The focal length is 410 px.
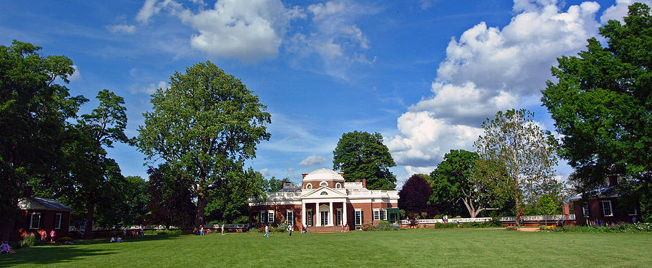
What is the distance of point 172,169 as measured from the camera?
4056cm

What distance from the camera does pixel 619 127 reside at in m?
28.1

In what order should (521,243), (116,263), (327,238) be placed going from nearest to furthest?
(116,263), (521,243), (327,238)

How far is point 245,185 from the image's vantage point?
41.7 metres

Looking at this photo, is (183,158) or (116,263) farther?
(183,158)

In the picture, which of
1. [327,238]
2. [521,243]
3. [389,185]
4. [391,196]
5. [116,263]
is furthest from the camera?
[389,185]

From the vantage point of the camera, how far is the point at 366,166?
7225 centimetres

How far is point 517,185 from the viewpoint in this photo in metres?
40.4

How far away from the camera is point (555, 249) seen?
17125 mm

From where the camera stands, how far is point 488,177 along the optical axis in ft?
137

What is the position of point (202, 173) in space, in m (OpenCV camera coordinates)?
(-12.76, 4.08, 42.47)

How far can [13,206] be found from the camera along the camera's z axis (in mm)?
26094

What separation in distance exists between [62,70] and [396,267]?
29104 mm

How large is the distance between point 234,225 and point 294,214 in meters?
7.50

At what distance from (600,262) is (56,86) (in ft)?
106

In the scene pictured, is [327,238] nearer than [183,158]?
Yes

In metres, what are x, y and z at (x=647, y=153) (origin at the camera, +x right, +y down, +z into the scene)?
(21.47, 1.28, 27.47)

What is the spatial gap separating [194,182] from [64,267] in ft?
96.7

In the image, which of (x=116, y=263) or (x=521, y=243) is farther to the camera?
(x=521, y=243)

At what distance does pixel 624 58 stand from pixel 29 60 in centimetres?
4029

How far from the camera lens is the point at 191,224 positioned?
4506 centimetres

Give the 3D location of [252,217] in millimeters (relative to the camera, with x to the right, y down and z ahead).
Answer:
(-9476, 10783, 52969)

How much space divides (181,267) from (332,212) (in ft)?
119
